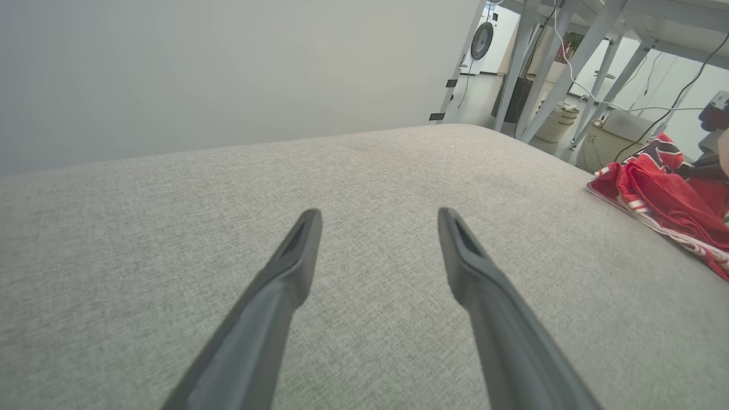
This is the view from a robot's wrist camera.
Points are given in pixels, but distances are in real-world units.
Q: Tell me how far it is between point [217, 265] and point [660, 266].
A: Close to 367mm.
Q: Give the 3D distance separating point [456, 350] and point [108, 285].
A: Around 161mm, point to point.
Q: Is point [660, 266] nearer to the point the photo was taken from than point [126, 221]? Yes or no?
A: no
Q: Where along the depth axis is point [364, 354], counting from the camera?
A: That's 128mm.
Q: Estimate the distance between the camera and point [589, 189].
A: About 371mm from the camera.
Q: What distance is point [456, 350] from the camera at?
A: 139mm.
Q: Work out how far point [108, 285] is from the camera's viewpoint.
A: About 128mm.
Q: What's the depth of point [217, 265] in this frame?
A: Depth: 149mm.
